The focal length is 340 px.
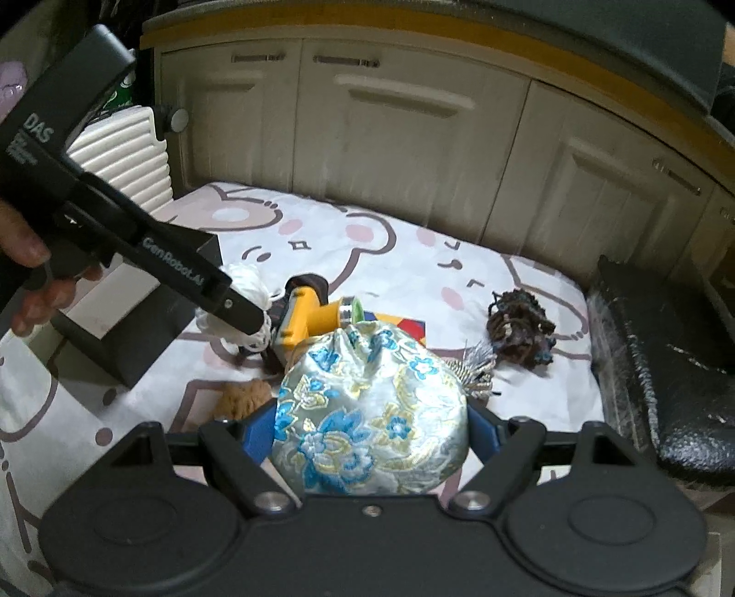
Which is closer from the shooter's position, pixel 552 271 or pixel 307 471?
pixel 307 471

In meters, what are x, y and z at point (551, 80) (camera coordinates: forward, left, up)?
(0.330, -0.237, 0.322)

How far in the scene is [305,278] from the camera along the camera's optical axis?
0.337 meters

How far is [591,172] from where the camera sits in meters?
0.399

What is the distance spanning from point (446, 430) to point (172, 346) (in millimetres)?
303

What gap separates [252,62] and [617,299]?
680 millimetres

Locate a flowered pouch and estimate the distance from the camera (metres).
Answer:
[367, 413], 0.115 metres

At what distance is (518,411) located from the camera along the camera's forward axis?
31.4cm

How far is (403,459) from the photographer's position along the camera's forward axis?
10.7 cm

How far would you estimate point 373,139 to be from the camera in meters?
0.487

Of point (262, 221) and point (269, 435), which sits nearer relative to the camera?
point (269, 435)

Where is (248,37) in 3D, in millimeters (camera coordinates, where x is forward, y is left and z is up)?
(398, 210, 471)

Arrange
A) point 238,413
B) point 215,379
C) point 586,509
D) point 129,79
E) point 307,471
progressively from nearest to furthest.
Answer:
point 586,509
point 307,471
point 238,413
point 215,379
point 129,79

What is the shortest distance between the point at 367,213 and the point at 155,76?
0.577 m

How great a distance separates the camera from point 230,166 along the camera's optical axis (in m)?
0.592

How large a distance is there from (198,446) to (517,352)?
335mm

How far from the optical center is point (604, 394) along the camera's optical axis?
1.089ft

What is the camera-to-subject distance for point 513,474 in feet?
0.212
